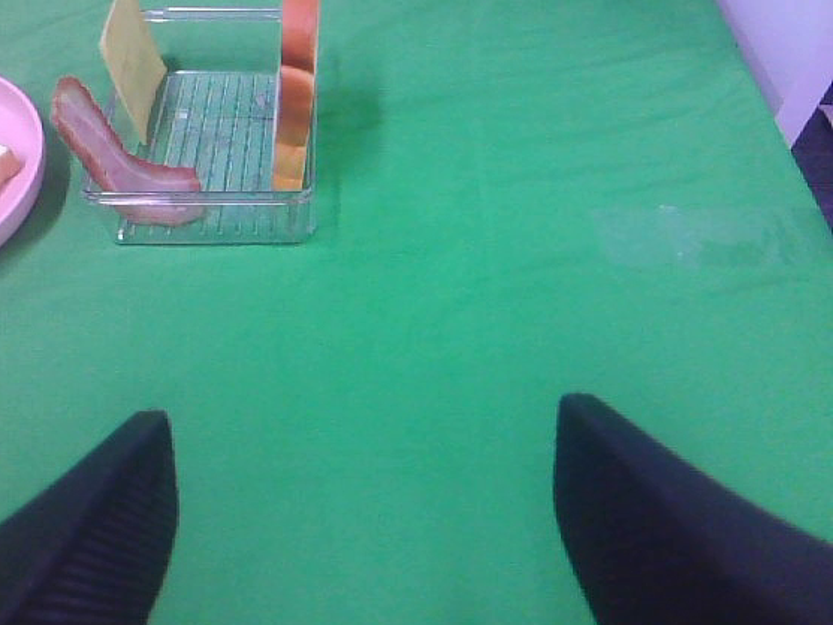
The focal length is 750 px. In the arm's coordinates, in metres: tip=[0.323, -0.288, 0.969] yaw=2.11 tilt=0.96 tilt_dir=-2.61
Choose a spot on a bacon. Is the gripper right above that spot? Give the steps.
Bacon: at (117, 171)
Going straight down, the gripper lands: below the picture
Error right in the picture ≈ -0.131 m
Error up in the picture ≈ 0.254 m
Picture right, in the arm's axes = (cos(yaw), sin(yaw)) = (cos(2.11), sin(2.11)) = (-0.513, 0.858)
Picture up, in the arm's axes = (-sin(yaw), cos(yaw)) = (-0.858, -0.513)
Move = error right × picture right + error up × picture up = -0.131 × (-0.513, 0.858) + 0.254 × (-0.858, -0.513) = (-0.151, -0.243) m
Target = tip + move = (0.323, -0.288) + (-0.151, -0.243) = (0.172, -0.531) m
Length of the move = √((-0.151)² + (-0.243)²) = 0.286 m
Lined up (within 0.02 m)? 0.286 ≥ 0.02, so no
